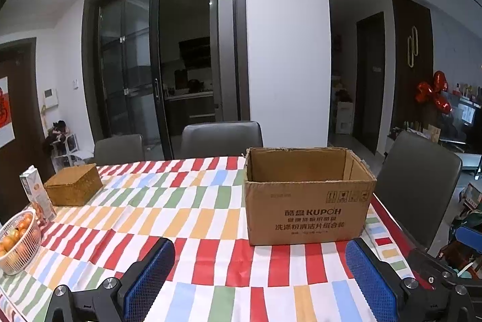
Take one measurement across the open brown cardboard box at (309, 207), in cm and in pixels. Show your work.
Real size ≈ 20.6 cm
Edge pixels: (308, 147), (311, 243)
Size in pixels = √((311 - 308)² + (243 - 147)²) = 96 px
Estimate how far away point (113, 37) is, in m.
1.174
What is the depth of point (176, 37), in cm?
278.1
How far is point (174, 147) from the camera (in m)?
2.960
